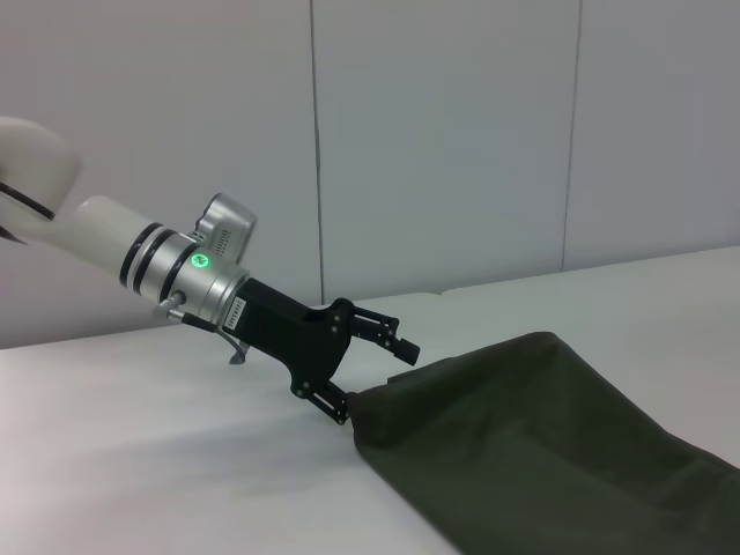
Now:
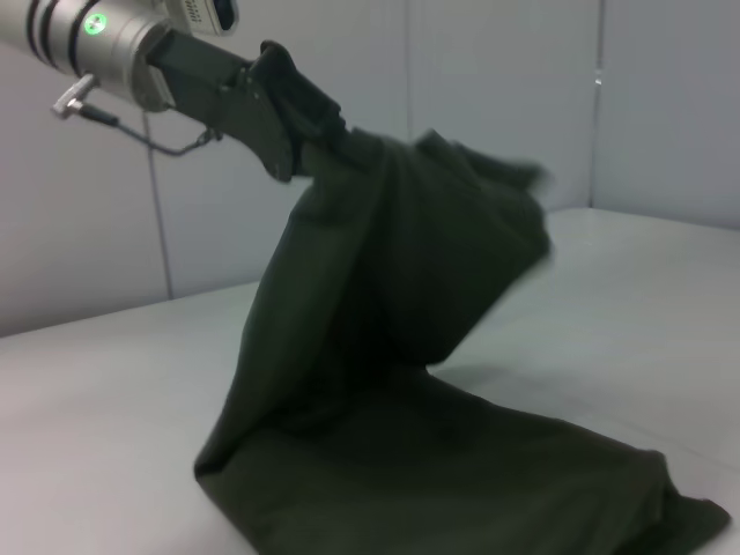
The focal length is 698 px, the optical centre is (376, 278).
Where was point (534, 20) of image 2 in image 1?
[717, 47]
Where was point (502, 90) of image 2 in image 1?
[674, 118]
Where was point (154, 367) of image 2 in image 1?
hidden
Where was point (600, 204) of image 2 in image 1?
out of view
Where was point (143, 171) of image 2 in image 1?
[311, 181]
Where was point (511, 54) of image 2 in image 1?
[688, 81]
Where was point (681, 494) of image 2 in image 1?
out of view
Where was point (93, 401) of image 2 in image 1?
[253, 395]
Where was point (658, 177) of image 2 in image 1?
out of view
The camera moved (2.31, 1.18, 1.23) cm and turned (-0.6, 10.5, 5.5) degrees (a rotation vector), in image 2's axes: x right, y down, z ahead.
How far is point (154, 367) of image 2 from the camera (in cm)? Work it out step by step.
Same point in image 1: hidden, so can't triangulate
Depth ≈ 67.7 cm
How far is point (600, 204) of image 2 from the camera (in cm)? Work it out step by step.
Same point in image 1: out of view, so can't triangulate
Depth ≈ 123.1 cm
